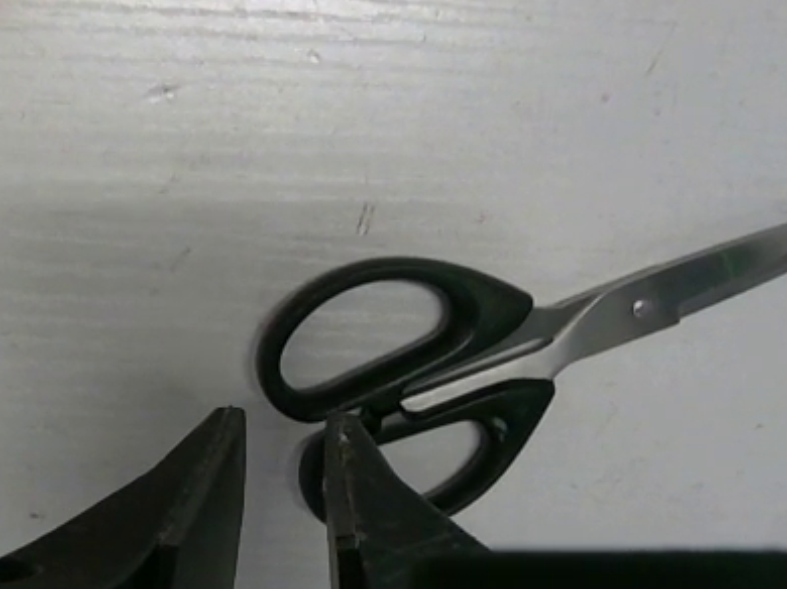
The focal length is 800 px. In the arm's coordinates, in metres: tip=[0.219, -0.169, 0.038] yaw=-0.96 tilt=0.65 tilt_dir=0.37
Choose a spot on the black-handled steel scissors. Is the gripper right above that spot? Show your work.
Black-handled steel scissors: at (481, 370)
Going straight down, the gripper lands at: (269, 389)
Error right in the image ≈ 0.048 m
Error up in the image ≈ 0.002 m
Image right, in the arm's axes = (cos(yaw), sin(yaw)) = (cos(-0.96), sin(-0.96)) = (0.574, -0.819)
Image up, in the arm's axes = (-sin(yaw), cos(yaw)) = (0.819, 0.574)
Move = error right × image right + error up × image up = 0.048 × (0.574, -0.819) + 0.002 × (0.819, 0.574) = (0.029, -0.038) m
New position = tip + move = (0.219, -0.169) + (0.029, -0.038) = (0.248, -0.207) m
Distance to move = √(0.029² + (-0.038)²) = 0.048 m
Lined up (within 0.02 m)? 0.048 ≥ 0.02, so no
